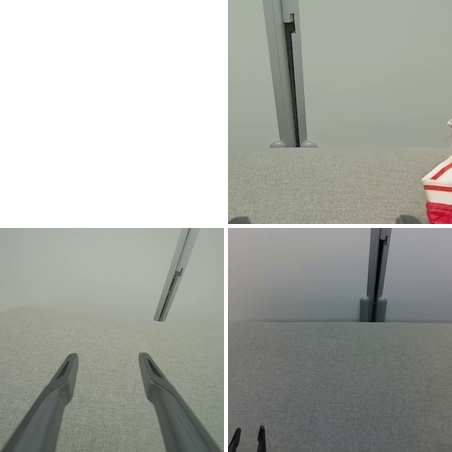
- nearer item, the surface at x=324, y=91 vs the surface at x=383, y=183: The surface at x=383, y=183
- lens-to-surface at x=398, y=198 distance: 335 millimeters
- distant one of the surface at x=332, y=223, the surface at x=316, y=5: The surface at x=316, y=5
